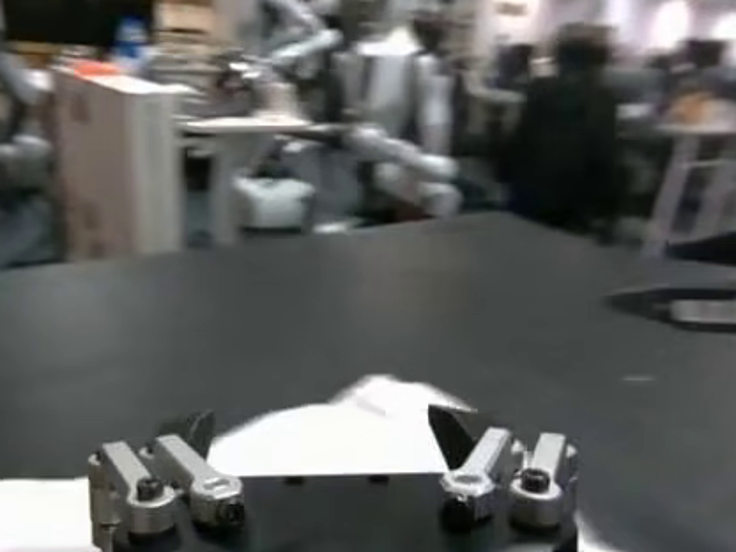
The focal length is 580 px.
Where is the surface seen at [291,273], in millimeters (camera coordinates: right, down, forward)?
(-85, -3, 624)

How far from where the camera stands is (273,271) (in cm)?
62.2

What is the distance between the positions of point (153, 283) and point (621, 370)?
17.13 inches

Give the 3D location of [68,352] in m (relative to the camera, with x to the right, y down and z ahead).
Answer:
(-0.232, 0.059, 0.425)

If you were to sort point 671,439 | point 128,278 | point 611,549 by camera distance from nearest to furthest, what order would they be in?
point 611,549
point 671,439
point 128,278

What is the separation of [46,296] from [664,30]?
5291mm

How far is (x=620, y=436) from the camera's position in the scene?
0.431 metres

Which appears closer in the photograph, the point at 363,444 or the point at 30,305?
the point at 363,444

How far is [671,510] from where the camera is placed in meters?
0.367

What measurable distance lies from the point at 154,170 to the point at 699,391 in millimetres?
1118

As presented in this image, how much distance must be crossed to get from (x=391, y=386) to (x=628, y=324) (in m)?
0.301

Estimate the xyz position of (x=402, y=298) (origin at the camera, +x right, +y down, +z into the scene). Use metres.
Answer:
(0.033, 0.023, 0.603)

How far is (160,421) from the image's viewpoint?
0.370 m

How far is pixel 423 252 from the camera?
74.4cm

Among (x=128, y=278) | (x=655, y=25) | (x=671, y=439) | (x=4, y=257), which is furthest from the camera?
(x=655, y=25)

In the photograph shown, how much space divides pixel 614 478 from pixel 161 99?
3.780ft

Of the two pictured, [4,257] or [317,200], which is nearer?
[4,257]

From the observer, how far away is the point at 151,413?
37.6 cm

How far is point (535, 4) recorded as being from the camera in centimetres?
476.4

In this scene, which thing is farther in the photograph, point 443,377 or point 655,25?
point 655,25

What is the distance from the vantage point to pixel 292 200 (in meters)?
3.057

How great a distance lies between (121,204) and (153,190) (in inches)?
10.44

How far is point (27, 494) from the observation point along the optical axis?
290 millimetres
